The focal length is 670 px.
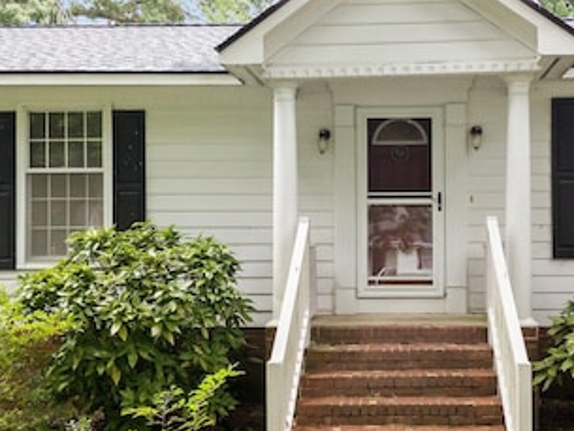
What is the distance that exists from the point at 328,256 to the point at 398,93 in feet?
5.73

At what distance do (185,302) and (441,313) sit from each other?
8.04ft

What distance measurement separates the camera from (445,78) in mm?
6055

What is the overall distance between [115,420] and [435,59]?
392 centimetres

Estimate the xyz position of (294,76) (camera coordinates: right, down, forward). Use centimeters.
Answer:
(8, -118, 573)

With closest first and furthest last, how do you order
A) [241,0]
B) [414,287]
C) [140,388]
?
[140,388], [414,287], [241,0]

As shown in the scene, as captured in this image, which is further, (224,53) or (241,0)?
(241,0)

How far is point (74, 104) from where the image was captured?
7.05 meters

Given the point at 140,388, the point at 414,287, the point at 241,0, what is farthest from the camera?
the point at 241,0

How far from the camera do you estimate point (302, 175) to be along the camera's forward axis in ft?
22.1

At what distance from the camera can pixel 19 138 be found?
23.3ft

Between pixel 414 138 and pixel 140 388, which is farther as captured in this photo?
pixel 414 138

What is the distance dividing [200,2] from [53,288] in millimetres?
18544

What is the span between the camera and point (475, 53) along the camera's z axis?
17.8ft

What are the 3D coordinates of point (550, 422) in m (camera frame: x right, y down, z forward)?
(2.36, 1.86, 5.77)

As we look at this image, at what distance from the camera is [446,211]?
21.1ft

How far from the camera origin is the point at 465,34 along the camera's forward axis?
5.46 m

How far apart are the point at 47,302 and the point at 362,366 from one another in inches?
100

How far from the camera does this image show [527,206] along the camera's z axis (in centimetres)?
551

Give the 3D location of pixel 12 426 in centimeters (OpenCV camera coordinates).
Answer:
(-201, 157, 535)

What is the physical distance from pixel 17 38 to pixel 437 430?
21.9ft

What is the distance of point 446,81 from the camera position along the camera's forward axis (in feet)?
20.9
